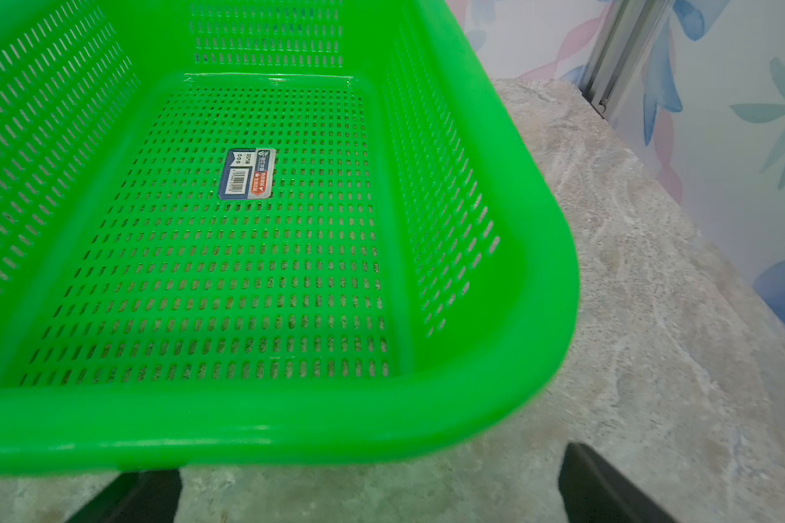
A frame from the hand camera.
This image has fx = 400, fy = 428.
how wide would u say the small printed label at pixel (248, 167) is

3.6 centimetres.

